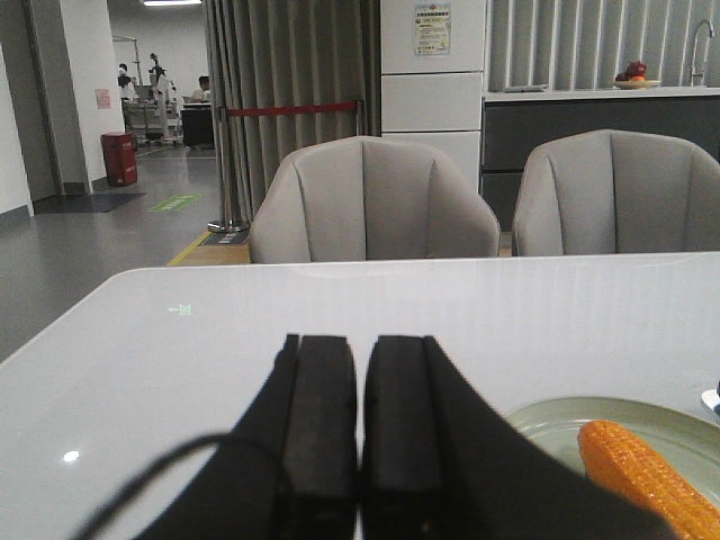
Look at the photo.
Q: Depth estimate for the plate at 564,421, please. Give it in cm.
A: I'd estimate 43.1 cm.
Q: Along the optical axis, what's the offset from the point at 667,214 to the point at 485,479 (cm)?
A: Around -106.7 cm, I think.
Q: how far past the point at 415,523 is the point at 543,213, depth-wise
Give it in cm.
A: The point at 543,213 is farther by 103.8 cm.
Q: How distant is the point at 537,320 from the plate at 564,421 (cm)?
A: My estimate is 23.1 cm.
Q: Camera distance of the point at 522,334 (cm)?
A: That's 61.7 cm.
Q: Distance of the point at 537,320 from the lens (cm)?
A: About 65.2 cm from the camera.
